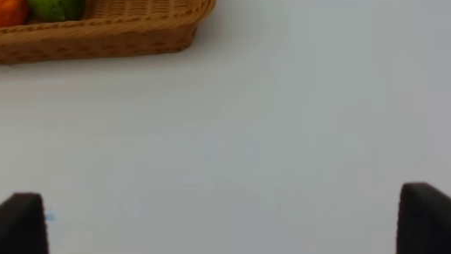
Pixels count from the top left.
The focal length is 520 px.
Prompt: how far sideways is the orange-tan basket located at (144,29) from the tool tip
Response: Left 5.7 centimeters.

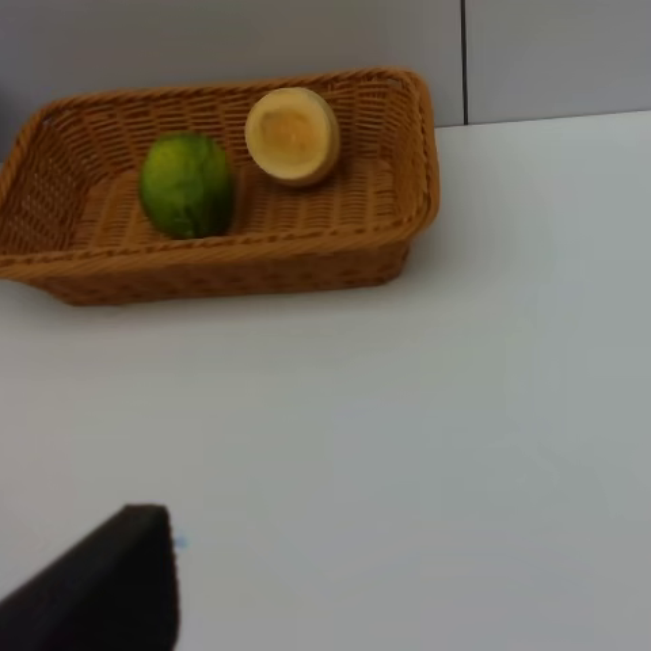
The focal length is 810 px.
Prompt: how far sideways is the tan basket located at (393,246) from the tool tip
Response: Left 1.8 centimeters.

